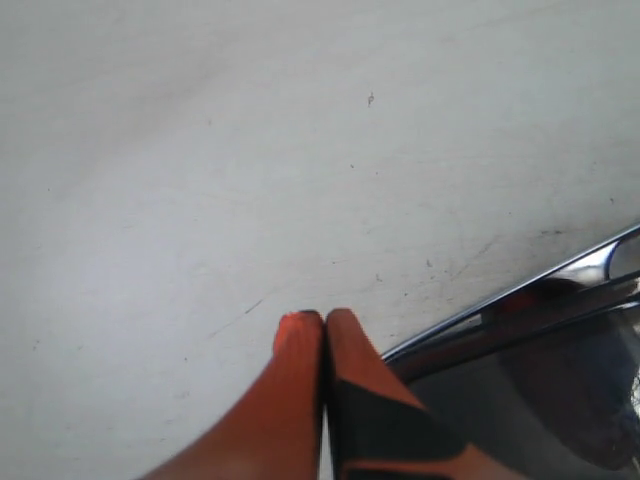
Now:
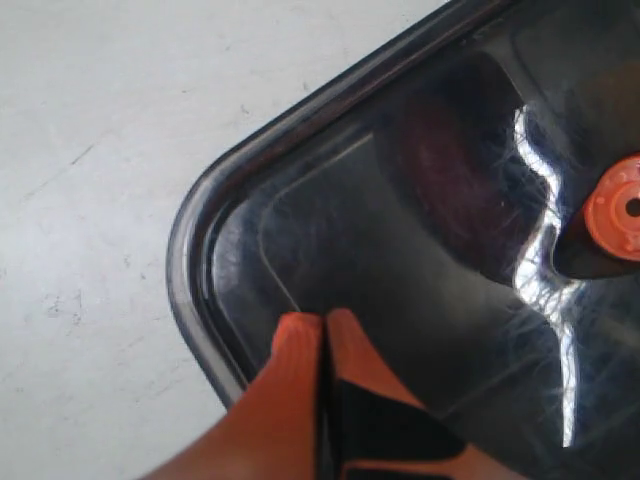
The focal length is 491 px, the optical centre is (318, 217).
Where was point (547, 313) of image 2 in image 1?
out of view
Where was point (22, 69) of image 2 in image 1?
[217, 241]
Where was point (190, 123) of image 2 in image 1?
[337, 287]
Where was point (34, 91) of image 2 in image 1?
[224, 258]
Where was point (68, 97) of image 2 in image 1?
[248, 263]
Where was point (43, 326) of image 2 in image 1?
hidden
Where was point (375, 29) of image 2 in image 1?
[487, 222]
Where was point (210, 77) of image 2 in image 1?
[354, 252]
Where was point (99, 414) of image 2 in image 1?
out of view
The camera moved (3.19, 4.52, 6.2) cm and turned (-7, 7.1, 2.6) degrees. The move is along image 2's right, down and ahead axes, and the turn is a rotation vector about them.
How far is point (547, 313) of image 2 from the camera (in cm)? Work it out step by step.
Same point in image 1: out of view, so can't triangulate
Estimated depth ≈ 20.6 cm
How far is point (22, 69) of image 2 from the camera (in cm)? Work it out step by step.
Same point in image 1: (217, 241)
Lens distortion: small
With the camera's turn undone = (217, 241) rotated by (7, -7.1, -2.6) degrees = (151, 187)
Disparity in x = 151 - 22 = 129 px
Pixels from centre = 151 - 318 = -167 px
Depth = (focal length × move right - pixels from centre × move ahead) / disparity = (491 × 3.19 - (-167) × 6.2) / 129 = (1566.29 - (-1035.4)) / 129 = 2601.69 / 129 = 20.2 cm
